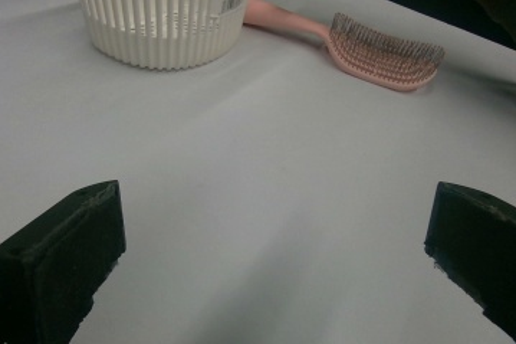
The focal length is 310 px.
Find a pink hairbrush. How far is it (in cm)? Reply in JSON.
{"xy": [394, 62], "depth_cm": 33.4}
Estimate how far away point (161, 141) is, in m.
0.214
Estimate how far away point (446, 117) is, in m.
0.306
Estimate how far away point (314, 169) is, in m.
0.225
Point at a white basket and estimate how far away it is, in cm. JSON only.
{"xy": [180, 42], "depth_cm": 24.4}
